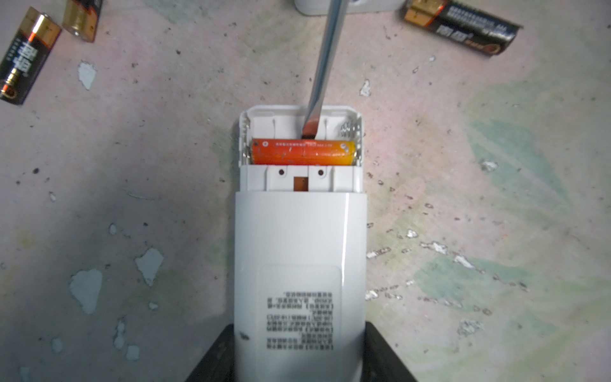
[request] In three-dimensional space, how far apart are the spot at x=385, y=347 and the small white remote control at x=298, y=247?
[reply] About 1.8 inches
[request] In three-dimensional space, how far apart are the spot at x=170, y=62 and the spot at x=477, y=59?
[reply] About 5.6 inches
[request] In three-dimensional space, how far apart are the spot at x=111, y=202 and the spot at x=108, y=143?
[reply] About 1.1 inches
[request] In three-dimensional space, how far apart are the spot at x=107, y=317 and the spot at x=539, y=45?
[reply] About 9.2 inches
